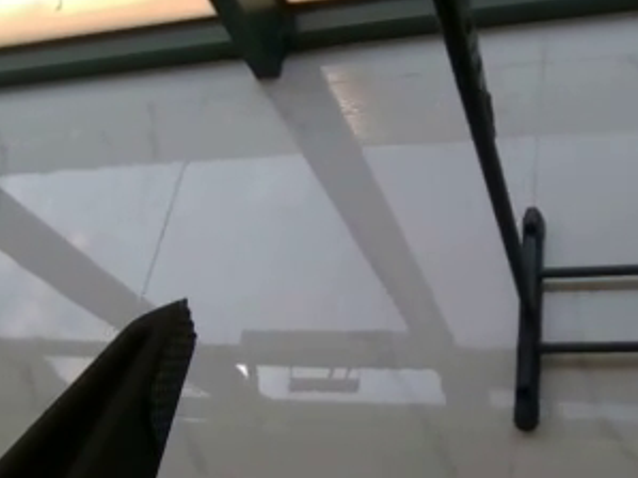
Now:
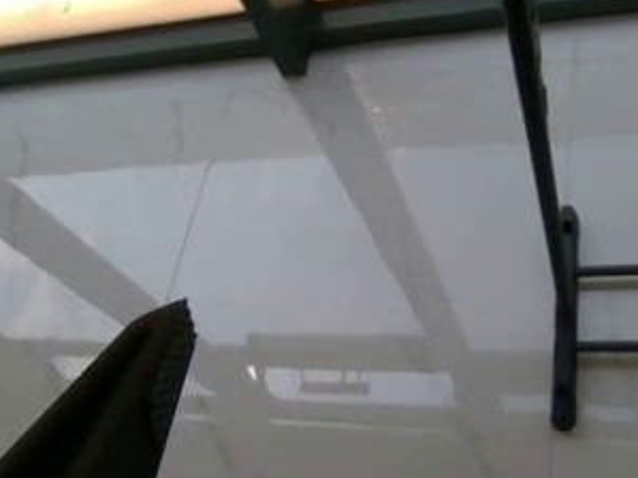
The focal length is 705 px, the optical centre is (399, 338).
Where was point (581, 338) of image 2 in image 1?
[545, 339]
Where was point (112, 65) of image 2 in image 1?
[90, 67]
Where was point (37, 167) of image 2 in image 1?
[16, 168]
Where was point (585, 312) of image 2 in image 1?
[550, 313]
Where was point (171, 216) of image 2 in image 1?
[148, 218]
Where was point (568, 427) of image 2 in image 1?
[531, 428]
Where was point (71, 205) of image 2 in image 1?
[49, 208]
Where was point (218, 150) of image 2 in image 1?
[194, 152]
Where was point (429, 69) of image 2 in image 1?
[403, 71]
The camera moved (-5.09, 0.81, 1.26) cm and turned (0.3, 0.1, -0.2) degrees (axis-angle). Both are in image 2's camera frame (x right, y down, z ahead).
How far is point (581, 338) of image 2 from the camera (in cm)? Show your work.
Same point in image 1: (545, 339)
Lens distortion: small
Corrected for the turn = (545, 339) rotated by (-0.3, -0.1, 0.2) degrees = (544, 343)
Parallax in x = 544 − 581 = -37 px
Pixels from centre = 544 − 399 = 145 px
Depth = (focal length × move right − pixels from centre × move ahead) / parallax = (705 × (-5.09) − 145 × 1.26) / (-37) = (-3588.45 − 182.7) / (-37) = -3771.15 / (-37) = 101.9 cm
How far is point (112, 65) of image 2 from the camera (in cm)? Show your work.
Same point in image 1: (90, 67)
Lens distortion: small
Corrected for the turn = (90, 67) rotated by (-0.3, -0.1, 0.2) degrees = (90, 70)
Parallax in x = 90 − 112 = -22 px
Pixels from centre = 90 − 399 = -309 px
Depth = (focal length × move right − pixels from centre × move ahead) / parallax = (705 × (-5.09) − (-309) × 1.26) / (-22) = (-3588.45 − (-389.34)) / (-22) = -3199.11 / (-22) = 145.4 cm
